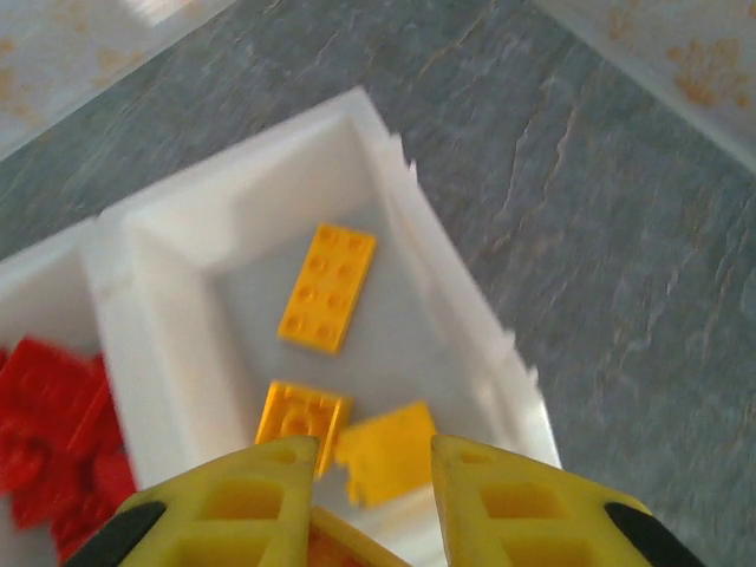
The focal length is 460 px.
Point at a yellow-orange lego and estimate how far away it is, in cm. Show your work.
Pixel: (319, 312)
Endpoints: (306, 346), (348, 229)
Size in pixels = sqrt((348 - 306)^2 + (346 - 229)^2) = 124 px
Real size ≈ 6.4 cm
Depth = focal length * real size / size in pixels = 460 * 6.4 / 124 = 23.7 cm
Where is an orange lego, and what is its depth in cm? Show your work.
Pixel: (384, 449)
Endpoints: (375, 417), (403, 493)
Size in pixels = sqrt((403 - 375)^2 + (493 - 417)^2) = 81 px
Real size ≈ 3.1 cm
Depth = focal length * real size / size in pixels = 460 * 3.1 / 81 = 17.6 cm
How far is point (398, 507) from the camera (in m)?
0.189
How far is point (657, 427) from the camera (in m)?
0.207
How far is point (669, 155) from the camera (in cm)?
24.6
